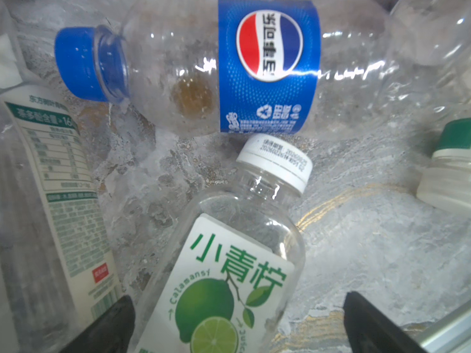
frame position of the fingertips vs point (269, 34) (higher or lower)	Lower
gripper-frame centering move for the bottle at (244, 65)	3 mm right, 89 mm up
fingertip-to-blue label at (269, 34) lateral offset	13 mm right
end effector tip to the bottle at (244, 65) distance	96 mm
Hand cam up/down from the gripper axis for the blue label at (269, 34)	Up
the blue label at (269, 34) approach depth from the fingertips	39 mm
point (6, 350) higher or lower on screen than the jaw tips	Lower
